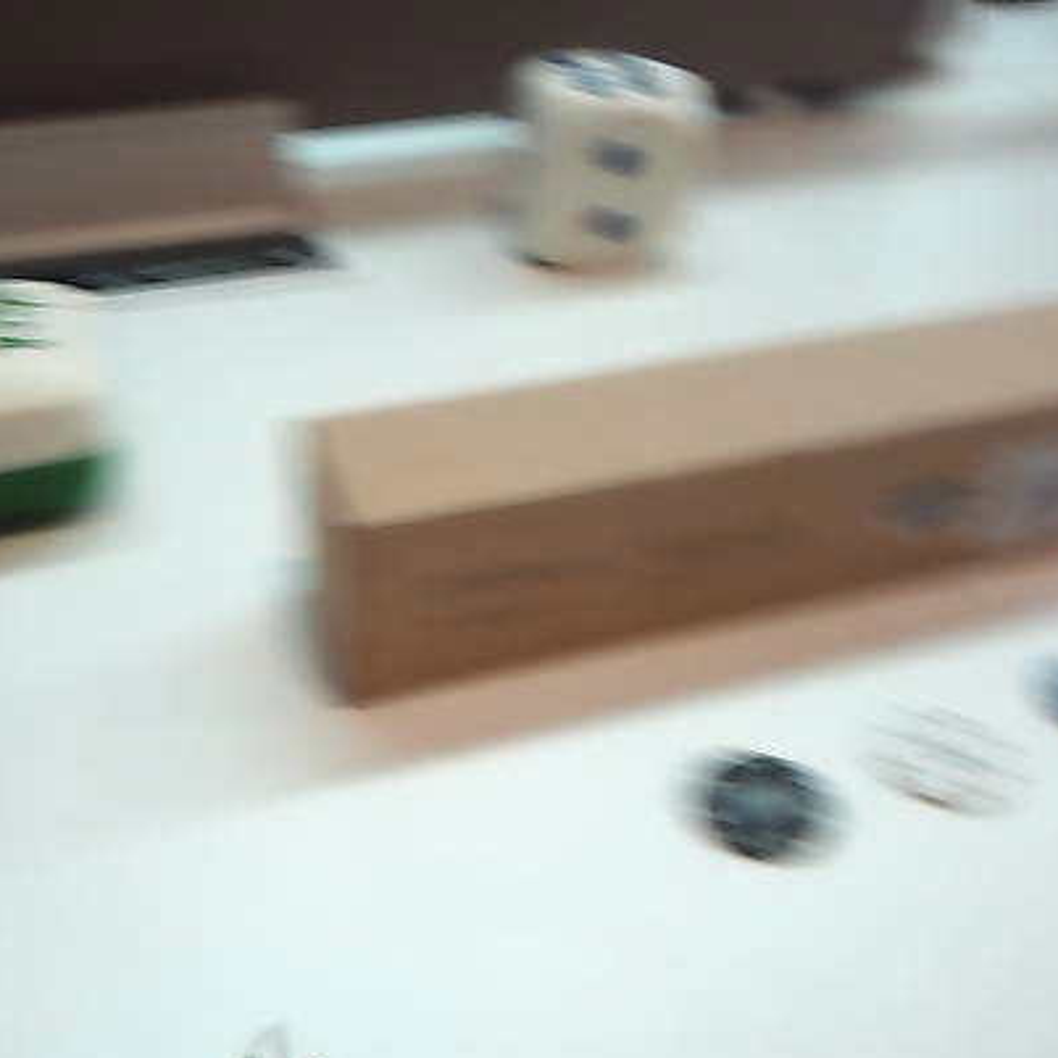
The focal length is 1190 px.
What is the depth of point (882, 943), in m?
0.299
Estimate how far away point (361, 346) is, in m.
0.539
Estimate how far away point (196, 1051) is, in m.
0.278
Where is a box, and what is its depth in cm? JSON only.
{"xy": [503, 527], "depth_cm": 33.7}
